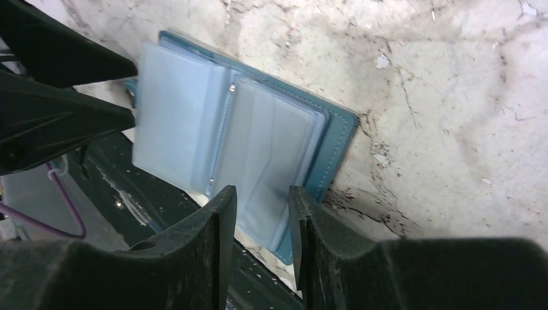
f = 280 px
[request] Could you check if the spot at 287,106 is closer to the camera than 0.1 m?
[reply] No.
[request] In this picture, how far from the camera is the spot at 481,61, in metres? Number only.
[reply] 0.106
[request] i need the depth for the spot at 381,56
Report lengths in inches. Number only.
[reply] 5.0
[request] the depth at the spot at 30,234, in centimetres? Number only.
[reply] 60.1
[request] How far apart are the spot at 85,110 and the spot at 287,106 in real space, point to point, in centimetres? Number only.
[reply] 13.1
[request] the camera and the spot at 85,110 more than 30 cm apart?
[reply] No.
